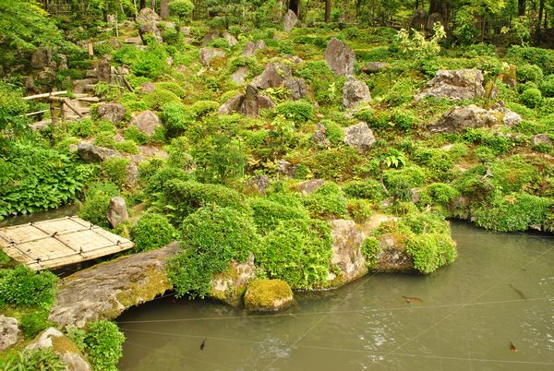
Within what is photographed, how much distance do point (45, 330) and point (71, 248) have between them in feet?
11.5

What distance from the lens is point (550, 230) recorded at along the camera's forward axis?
15.0 meters

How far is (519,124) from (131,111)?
56.1ft

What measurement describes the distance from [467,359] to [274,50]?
22.2m

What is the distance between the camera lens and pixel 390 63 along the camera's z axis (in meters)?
25.7

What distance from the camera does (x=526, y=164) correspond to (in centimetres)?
1708

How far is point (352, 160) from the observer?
1811 centimetres

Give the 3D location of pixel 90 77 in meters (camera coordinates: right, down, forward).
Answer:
(-10.47, -6.10, 25.95)

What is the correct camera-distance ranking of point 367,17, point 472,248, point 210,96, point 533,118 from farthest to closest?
point 367,17 → point 210,96 → point 533,118 → point 472,248

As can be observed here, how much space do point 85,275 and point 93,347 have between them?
221 cm

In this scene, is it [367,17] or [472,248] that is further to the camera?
[367,17]

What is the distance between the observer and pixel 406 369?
8.72 m

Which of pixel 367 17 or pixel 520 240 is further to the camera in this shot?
pixel 367 17

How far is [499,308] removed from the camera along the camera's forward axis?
10805 mm

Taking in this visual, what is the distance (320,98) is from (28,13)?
13146 mm

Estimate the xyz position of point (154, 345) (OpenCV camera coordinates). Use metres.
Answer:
(-2.44, 3.20, 9.22)

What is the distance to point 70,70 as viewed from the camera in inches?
1019

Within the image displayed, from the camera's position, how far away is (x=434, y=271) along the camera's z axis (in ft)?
41.1

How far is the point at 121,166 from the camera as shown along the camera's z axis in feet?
55.9

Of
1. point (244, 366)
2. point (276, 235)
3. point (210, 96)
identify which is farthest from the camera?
point (210, 96)

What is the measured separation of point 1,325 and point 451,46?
86.5 ft

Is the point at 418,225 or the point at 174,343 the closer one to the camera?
the point at 174,343

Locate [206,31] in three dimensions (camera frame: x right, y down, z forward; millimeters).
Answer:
(-4956, -10787, 32375)
